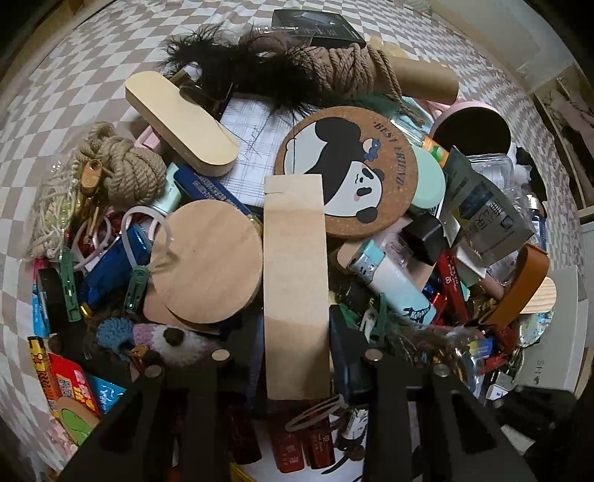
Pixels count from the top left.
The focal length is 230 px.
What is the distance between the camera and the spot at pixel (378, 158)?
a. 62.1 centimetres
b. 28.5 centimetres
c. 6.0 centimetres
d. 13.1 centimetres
d
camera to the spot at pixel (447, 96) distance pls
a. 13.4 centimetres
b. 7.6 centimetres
a
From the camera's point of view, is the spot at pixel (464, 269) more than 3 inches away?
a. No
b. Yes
b
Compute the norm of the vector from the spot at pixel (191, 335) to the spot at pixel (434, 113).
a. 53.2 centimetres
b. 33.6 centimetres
b
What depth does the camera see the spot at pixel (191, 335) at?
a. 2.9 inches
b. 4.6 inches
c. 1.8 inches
b
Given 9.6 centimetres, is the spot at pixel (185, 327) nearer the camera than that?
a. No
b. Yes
a
